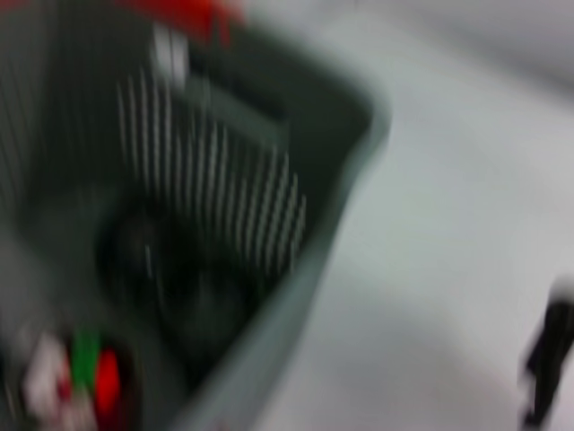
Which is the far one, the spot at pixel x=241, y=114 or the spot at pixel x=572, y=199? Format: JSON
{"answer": "spot at pixel x=572, y=199"}
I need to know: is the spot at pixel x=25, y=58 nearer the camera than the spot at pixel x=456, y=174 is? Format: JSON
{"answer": true}
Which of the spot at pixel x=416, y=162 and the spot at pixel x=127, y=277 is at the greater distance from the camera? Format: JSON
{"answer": "spot at pixel x=416, y=162"}
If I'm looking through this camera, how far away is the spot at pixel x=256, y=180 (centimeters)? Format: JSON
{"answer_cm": 38.7}
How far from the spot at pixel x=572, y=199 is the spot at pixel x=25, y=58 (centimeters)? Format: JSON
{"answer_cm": 54.9}
